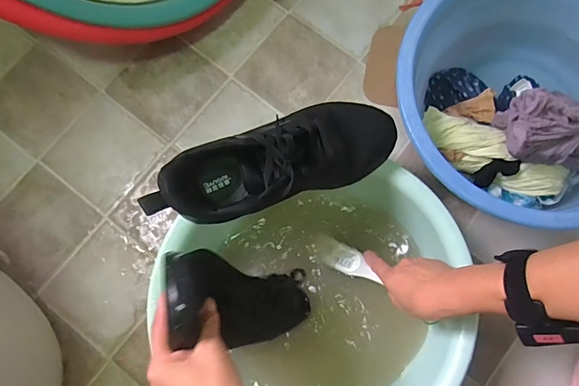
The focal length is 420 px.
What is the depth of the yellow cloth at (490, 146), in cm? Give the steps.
Edges: (422, 121), (567, 181)
Actual span parallel to the image plane ≈ 21.2 cm
Apparent span = √((567 - 422)² + (181 - 121)²) = 157 px
Depth = focal length · actual span / apparent span = 420 · 21.2 / 157 = 56.7 cm
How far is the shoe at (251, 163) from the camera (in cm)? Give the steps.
Edges: (138, 202), (396, 125)
Actual span parallel to the image plane ≈ 30.4 cm
Apparent span = √((396 - 138)² + (202 - 125)²) = 269 px
Depth = focal length · actual span / apparent span = 420 · 30.4 / 269 = 47.5 cm
